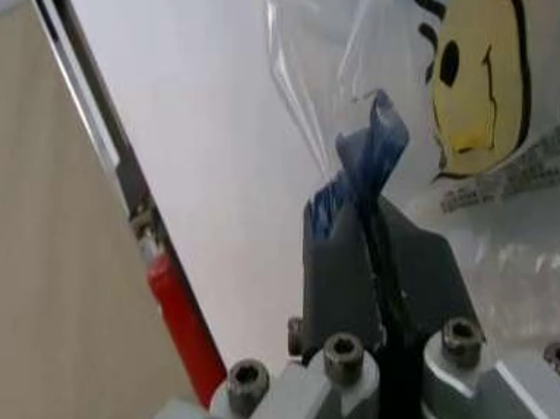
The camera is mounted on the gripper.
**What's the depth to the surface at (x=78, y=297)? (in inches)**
Approximately 79.5 in.

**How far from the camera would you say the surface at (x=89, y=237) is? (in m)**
It's roughly 2.060 m from the lens.

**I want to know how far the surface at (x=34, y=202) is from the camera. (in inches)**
Close to 78.8 in.

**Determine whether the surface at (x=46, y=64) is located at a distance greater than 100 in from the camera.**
no

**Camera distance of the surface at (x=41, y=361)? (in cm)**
The surface at (x=41, y=361) sits about 194.6 cm away.

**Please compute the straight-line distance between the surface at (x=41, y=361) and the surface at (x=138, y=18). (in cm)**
150.5 cm

